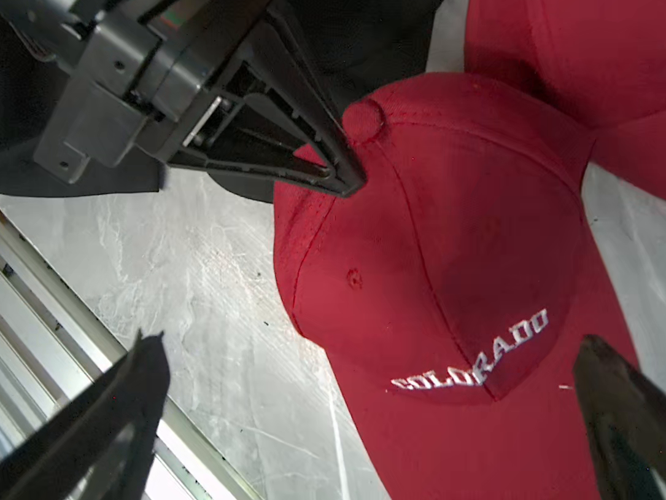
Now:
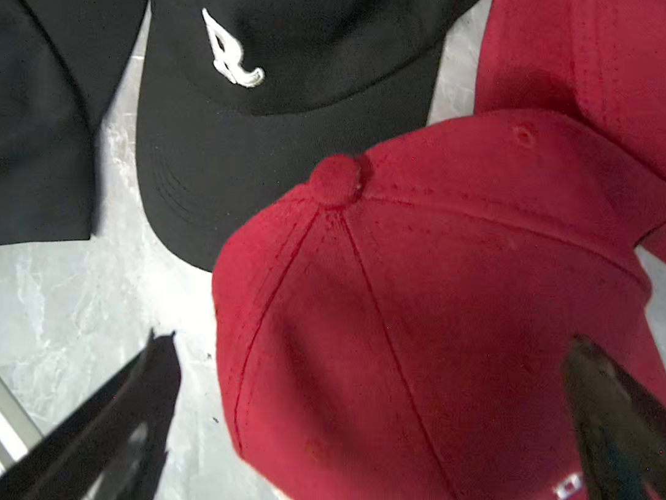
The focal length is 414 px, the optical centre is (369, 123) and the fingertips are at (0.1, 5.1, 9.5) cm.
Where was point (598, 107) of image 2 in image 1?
[552, 60]
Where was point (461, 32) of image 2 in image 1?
[446, 9]
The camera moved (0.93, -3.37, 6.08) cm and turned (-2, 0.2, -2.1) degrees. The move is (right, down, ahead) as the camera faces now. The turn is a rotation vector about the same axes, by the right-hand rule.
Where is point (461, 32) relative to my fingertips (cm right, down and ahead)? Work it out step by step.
Same point in image 1: (446, 9)
Lens distortion: small, but non-square pixels can throw off triangulation
Estimated depth: about 22.4 cm
Right of the camera: about 5.0 cm
Down from the camera: about -4.6 cm
From the fingertips = (right, down, depth) - fingertips = (5.0, -4.6, 22.4) - (0.1, 5.1, 9.5) = (4.9, -9.7, 12.9) cm
Is that point where the fingertips would close? no
